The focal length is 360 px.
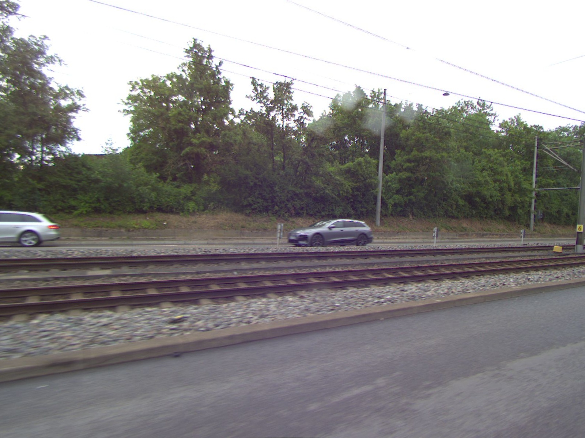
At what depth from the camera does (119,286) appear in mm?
7156

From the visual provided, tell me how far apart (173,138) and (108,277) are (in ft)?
63.6

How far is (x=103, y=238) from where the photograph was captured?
18300mm

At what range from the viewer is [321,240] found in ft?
59.2

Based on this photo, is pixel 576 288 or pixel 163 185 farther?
pixel 163 185

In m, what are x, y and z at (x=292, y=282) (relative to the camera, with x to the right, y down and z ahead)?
(0.00, 1.28, 7.50)

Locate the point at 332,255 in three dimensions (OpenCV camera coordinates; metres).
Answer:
(1.43, 1.26, 12.84)

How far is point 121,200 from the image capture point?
71.5 feet

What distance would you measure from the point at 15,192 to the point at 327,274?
18.7m

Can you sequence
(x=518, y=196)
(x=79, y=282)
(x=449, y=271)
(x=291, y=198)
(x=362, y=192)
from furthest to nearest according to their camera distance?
(x=518, y=196) > (x=362, y=192) > (x=291, y=198) > (x=449, y=271) > (x=79, y=282)

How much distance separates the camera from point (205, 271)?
8987 millimetres

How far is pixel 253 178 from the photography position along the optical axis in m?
25.6

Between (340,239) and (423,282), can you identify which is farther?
(340,239)

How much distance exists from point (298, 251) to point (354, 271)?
160 inches

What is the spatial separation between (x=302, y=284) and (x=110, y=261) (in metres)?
5.27

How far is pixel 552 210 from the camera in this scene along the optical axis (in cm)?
5044

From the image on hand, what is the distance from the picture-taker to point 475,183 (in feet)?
128

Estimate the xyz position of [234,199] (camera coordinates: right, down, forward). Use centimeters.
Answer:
(-431, -141, 2652)

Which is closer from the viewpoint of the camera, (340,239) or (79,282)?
(79,282)

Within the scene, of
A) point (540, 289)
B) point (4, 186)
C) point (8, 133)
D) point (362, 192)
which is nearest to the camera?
point (540, 289)

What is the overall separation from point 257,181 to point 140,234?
8.96 meters

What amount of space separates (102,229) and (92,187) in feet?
9.09

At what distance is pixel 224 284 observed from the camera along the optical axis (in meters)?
8.08
